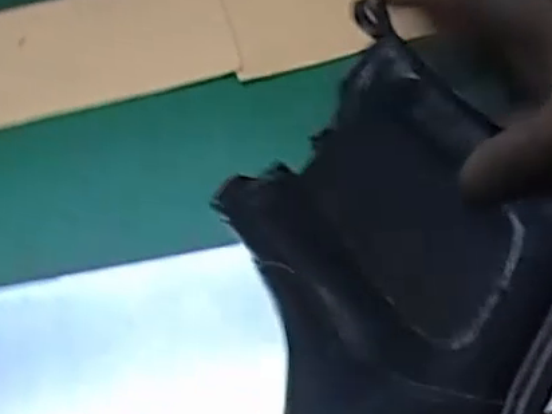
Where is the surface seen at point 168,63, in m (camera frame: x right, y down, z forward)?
(-0.170, -0.226, 1.240)

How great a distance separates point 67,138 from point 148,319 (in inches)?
11.74

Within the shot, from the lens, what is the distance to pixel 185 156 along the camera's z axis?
997 mm

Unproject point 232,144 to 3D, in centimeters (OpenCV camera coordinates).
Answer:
(-5.6, -8.0, 100.9)

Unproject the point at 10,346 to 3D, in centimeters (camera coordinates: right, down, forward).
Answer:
(-25.6, 13.4, 75.3)

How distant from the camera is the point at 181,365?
744 mm

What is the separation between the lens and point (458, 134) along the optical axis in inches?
14.15

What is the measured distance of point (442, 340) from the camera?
0.339m

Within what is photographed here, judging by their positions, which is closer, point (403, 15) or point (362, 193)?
point (362, 193)

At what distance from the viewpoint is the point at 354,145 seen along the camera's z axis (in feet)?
1.151

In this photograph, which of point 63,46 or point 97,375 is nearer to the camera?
point 97,375

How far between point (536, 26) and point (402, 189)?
4.14 inches

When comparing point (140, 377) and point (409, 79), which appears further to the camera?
point (140, 377)

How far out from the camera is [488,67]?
1.387 ft

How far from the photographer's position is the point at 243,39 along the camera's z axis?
1239 millimetres

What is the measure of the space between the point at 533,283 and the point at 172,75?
0.986m

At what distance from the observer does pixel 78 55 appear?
119.4 cm

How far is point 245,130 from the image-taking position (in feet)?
3.303

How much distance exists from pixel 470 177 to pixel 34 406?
1.714 ft

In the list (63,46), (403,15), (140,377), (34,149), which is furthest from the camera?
(63,46)

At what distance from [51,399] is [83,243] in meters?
0.296

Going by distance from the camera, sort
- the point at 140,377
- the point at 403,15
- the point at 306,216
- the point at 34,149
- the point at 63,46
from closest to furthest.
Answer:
the point at 306,216
the point at 403,15
the point at 140,377
the point at 34,149
the point at 63,46

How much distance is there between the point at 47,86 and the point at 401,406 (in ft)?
3.278
